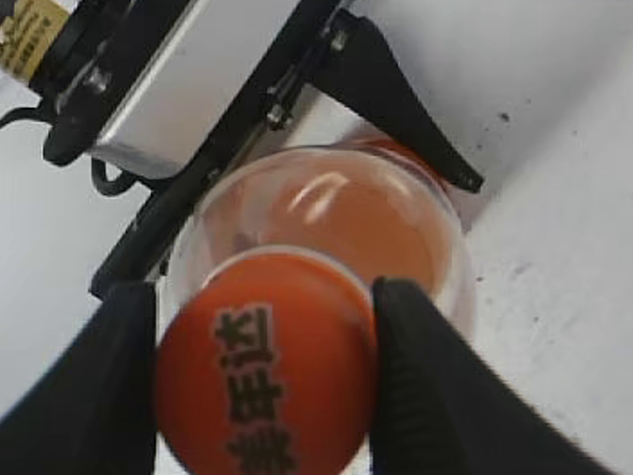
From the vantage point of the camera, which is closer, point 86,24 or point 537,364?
point 86,24

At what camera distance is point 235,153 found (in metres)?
0.284

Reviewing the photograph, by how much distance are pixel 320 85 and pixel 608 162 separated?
4.56 inches

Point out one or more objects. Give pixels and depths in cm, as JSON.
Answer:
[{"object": "cap", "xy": [264, 393], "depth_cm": 11.0}]

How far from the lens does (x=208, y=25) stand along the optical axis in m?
0.203

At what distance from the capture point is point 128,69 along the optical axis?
20.7 centimetres

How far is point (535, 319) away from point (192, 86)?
18.9cm

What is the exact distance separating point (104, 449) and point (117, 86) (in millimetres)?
138

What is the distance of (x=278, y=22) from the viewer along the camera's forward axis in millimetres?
211

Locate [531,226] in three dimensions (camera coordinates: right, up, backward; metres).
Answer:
(0.081, 0.004, -0.339)

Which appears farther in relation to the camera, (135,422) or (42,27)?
(42,27)

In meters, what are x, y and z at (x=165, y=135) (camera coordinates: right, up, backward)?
(-0.036, 0.025, -0.209)

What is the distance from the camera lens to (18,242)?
37.4cm

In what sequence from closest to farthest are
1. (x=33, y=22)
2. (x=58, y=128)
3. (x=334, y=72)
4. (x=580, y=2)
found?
(x=58, y=128) < (x=33, y=22) < (x=334, y=72) < (x=580, y=2)

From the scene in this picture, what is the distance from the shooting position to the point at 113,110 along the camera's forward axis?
0.205 m

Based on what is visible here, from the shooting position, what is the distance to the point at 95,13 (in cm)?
25.5

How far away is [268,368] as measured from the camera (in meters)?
0.110

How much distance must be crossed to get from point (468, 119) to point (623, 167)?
58 mm
